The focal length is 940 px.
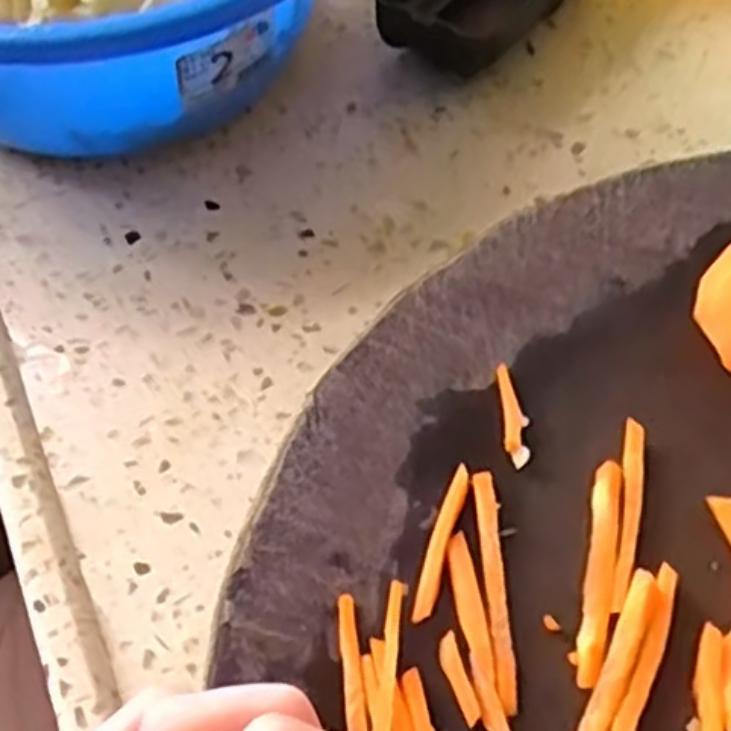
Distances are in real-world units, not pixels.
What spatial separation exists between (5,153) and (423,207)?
0.151 meters

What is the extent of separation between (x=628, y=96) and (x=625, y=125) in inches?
0.68

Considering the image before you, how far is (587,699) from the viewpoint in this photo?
17.8 cm

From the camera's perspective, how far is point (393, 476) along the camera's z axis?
0.693 ft

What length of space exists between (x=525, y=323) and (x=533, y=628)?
82mm

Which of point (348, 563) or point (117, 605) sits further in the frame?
point (117, 605)

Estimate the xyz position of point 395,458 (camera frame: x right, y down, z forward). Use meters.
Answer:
(0.007, 0.022, 0.215)

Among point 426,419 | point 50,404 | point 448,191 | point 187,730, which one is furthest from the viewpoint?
point 448,191

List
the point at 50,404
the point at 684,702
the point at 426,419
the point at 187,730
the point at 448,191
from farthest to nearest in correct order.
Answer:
1. the point at 448,191
2. the point at 50,404
3. the point at 426,419
4. the point at 684,702
5. the point at 187,730

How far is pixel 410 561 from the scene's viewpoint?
0.196m

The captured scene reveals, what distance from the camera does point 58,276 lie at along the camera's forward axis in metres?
0.304

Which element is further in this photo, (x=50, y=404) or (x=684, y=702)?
(x=50, y=404)

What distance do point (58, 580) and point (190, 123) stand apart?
17.4 centimetres

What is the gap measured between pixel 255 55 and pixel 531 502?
190 millimetres

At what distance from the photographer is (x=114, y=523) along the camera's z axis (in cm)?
24.7

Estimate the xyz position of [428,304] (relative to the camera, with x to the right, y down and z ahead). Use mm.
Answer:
(16, -15, 244)

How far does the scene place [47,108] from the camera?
303 millimetres

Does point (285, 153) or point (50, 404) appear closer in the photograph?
point (50, 404)

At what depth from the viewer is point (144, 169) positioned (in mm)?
338

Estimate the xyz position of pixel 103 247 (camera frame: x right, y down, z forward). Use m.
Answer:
(-0.087, -0.039, 0.313)

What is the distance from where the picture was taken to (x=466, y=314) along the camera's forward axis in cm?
24.2

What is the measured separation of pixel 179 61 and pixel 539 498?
0.178m

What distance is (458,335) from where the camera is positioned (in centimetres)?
23.7
